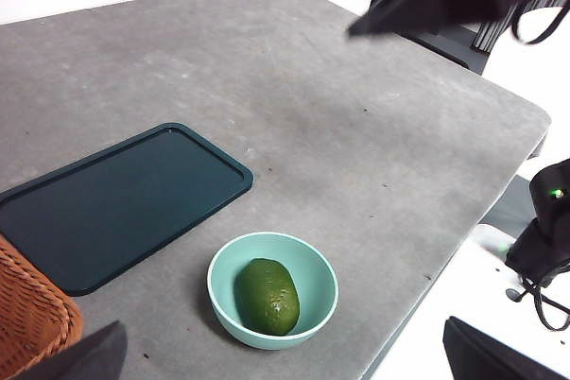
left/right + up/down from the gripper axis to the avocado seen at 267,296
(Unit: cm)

Shift 1.9 centimetres left and 12.4 centimetres down.

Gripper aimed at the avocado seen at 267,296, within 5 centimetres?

no

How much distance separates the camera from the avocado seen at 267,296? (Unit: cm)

Its depth is about 38.9 centimetres.

